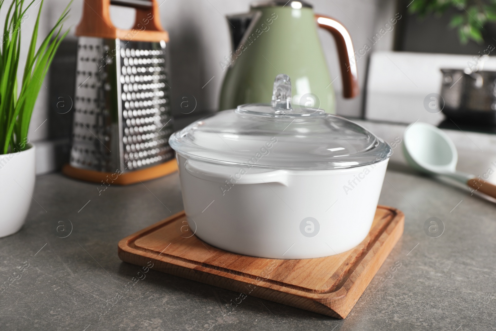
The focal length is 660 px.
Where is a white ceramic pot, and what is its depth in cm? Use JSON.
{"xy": [280, 178], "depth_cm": 60.2}
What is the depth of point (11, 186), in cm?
69.7
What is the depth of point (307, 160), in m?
0.612
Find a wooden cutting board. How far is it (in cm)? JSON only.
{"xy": [269, 273], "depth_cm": 61.9}
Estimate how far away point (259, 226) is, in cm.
62.6
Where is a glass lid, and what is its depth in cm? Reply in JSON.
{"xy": [280, 136], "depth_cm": 63.7}
